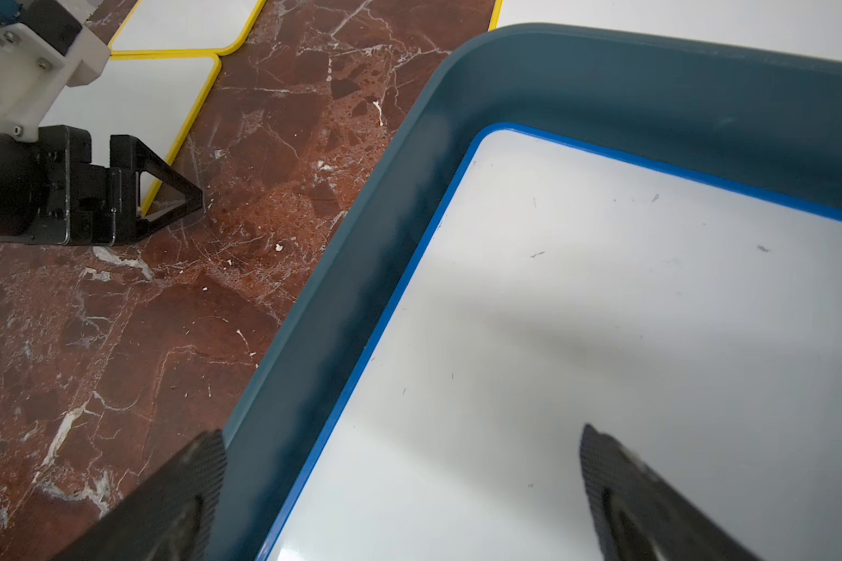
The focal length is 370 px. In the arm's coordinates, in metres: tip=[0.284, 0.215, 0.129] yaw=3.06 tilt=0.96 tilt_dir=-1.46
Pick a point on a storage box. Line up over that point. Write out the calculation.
Storage box: at (624, 81)
Spot straight below the gripper: (455, 444)
Offset right in the image: about 0.107 m
Offset up in the image: about 0.165 m
Image right, in the arm's axes = (cos(yaw), sin(yaw)) = (cos(3.06), sin(3.06)) = (-0.997, 0.082)
Image up, in the arm's axes = (-sin(yaw), cos(yaw)) = (-0.082, -0.997)
Move = offset right * image right + offset up * image up = 0.107 * (-0.997, 0.082) + 0.165 * (-0.082, -0.997) = (-0.120, -0.156) m
Goal = tip + move = (0.284, 0.215) + (-0.120, -0.156) = (0.164, 0.059) m
Length of the move = sqrt((-0.120)^2 + (-0.156)^2) = 0.197 m
Already lined up (within 0.02 m)? 0.197 >= 0.02, so no
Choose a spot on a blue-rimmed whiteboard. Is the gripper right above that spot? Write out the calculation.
Blue-rimmed whiteboard: at (624, 334)
Spot straight below the gripper: (455, 444)
Offset right in the image: about 0.087 m
Offset up in the image: about 0.046 m
Image right, in the arm's axes = (cos(yaw), sin(yaw)) = (cos(3.06), sin(3.06)) = (-0.997, 0.082)
Image up, in the arm's axes = (-sin(yaw), cos(yaw)) = (-0.082, -0.997)
Move = offset right * image right + offset up * image up = 0.087 * (-0.997, 0.082) + 0.046 * (-0.082, -0.997) = (-0.091, -0.039) m
Goal = tip + move = (0.284, 0.215) + (-0.091, -0.039) = (0.193, 0.176) m
Length of the move = sqrt((-0.091)^2 + (-0.039)^2) = 0.099 m
Lined up (within 0.02 m)? 0.099 >= 0.02, so no
